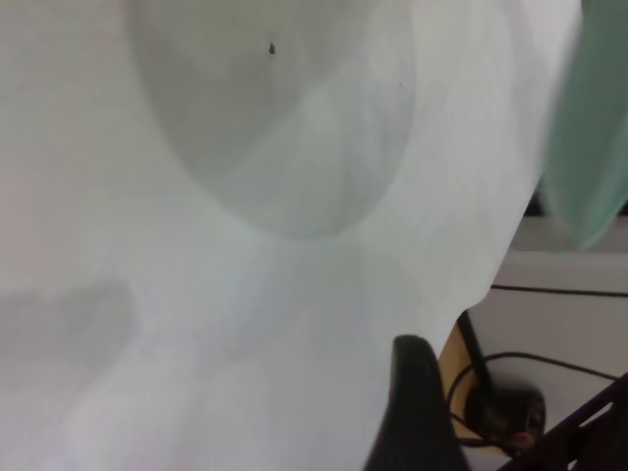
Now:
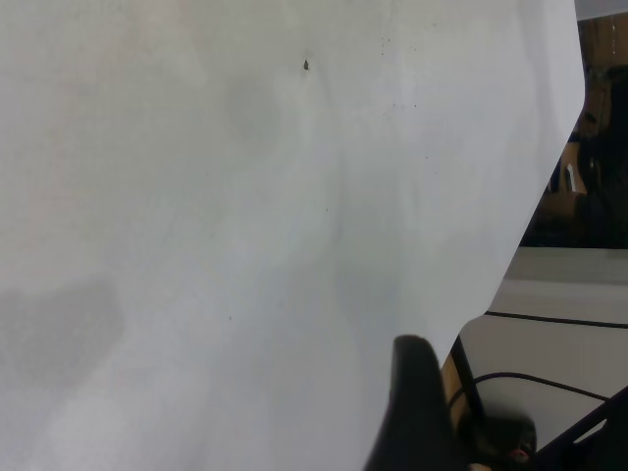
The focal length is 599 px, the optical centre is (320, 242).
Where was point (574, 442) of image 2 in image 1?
[580, 425]
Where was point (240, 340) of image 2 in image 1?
[207, 351]
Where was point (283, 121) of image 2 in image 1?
[248, 112]
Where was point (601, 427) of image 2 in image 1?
[606, 410]
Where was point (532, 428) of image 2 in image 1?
[541, 399]
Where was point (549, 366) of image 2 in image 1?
[557, 339]
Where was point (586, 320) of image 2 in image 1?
[594, 292]
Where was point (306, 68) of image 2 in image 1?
[272, 52]
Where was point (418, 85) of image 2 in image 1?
[403, 64]
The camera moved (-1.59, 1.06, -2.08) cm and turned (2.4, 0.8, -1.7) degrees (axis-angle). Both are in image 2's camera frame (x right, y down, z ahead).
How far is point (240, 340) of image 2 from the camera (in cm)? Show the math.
In image 1: (207, 351)
Lens distortion: small
Corrected for the turn = (207, 351) rotated by (-2.4, -0.8, 1.7) degrees = (194, 374)
Shift in x = 194 - 240 = -46 px
Pixels from centre = 194 - 320 = -126 px
Depth = (focal length * move right - pixels from centre * move ahead) / shift = (599 * (-1.59) - (-126) * (-2.08)) / (-46) = (-952.41 - 262.08) / (-46) = -1214.49 / (-46) = 26.4 cm
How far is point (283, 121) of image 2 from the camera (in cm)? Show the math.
In image 1: (248, 112)
Lens distortion: small
Corrected for the turn = (248, 112) rotated by (-2.4, -0.8, 1.7) degrees = (244, 136)
Shift in x = 244 - 283 = -39 px
Pixels from centre = 244 - 320 = -76 px
Depth = (focal length * move right - pixels from centre * move ahead) / shift = (599 * (-1.59) - (-76) * (-2.08)) / (-39) = (-952.41 - 158.08) / (-39) = -1110.49 / (-39) = 28.5 cm
